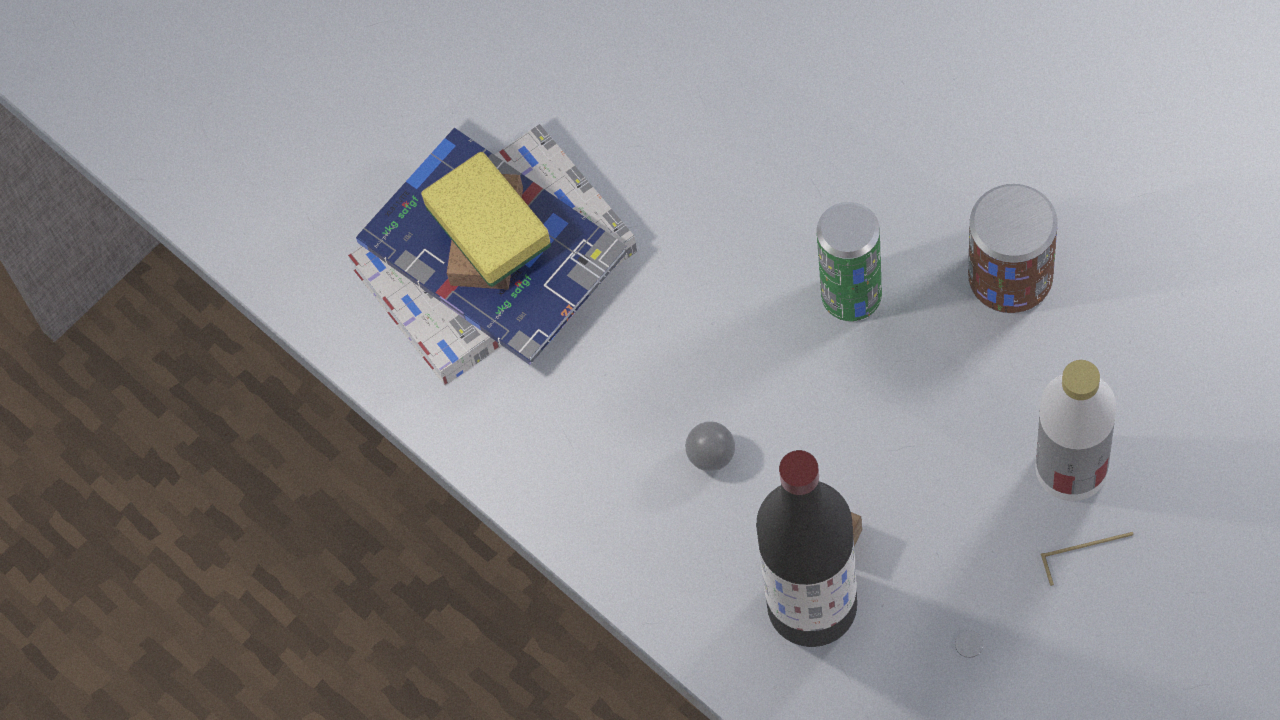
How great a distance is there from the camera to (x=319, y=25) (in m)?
2.985

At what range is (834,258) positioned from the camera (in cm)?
270.5

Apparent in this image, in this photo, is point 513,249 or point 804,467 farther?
point 513,249

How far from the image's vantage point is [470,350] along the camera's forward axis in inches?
110.33

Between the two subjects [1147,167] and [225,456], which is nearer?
[1147,167]

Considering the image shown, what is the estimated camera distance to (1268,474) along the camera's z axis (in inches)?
107.36

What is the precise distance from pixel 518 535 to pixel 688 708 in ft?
2.919

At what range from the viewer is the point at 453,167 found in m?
2.863

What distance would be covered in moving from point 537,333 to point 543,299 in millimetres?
33

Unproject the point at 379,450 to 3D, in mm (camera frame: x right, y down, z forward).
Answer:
(-304, 106, 3763)

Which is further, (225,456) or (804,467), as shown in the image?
(225,456)

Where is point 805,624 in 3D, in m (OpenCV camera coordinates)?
(0.136, 0.217, 2.647)

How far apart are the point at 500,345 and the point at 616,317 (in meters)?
0.105

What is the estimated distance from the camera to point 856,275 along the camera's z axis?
8.955ft

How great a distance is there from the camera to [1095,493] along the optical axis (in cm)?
273.3

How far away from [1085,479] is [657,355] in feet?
1.288

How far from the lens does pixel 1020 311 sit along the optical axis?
110.28 inches
